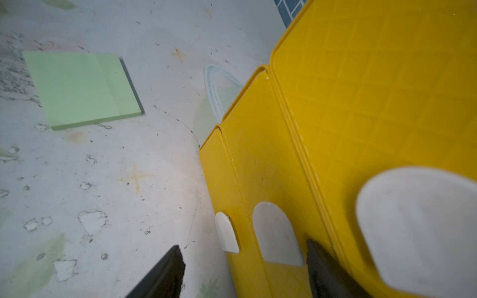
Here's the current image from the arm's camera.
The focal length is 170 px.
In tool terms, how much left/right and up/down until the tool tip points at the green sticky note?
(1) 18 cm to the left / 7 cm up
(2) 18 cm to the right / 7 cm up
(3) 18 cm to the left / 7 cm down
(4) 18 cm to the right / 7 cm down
1

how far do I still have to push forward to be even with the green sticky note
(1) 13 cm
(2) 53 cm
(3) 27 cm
1

